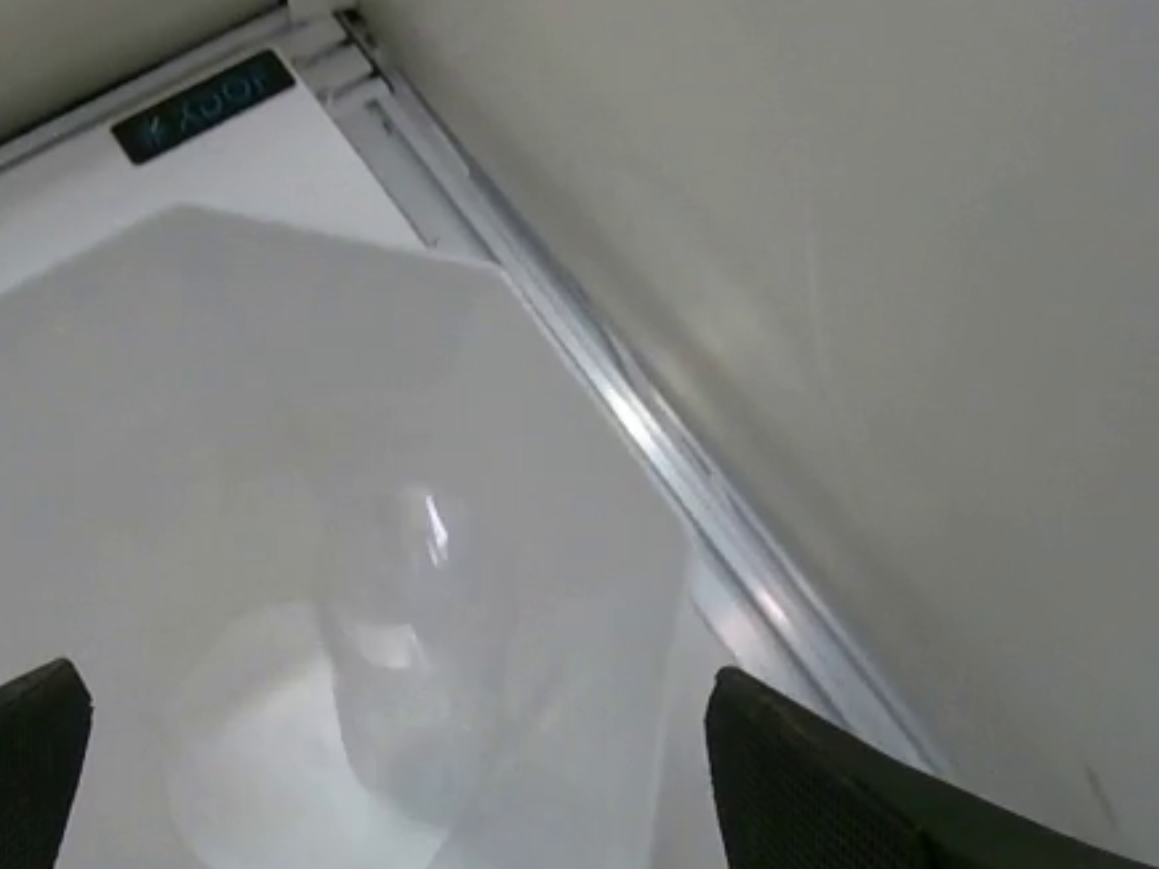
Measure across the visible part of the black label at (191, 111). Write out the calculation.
Actual span ≈ 10.9 cm
Edges: (123, 146), (283, 66)
Apparent span = √((283 − 123)² + (146 − 66)²) = 179 px
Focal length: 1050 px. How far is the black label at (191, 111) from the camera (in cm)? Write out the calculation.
Depth = focal length × actual span ÷ apparent span = 1050 × 10.9 ÷ 179 = 63.9 cm
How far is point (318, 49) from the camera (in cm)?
64.4
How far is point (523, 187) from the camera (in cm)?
60.8
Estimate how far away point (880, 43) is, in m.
0.348
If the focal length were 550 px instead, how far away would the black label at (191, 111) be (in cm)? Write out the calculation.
Depth = focal length × actual span ÷ apparent span = 550 × 10.9 ÷ 179 = 33.5 cm
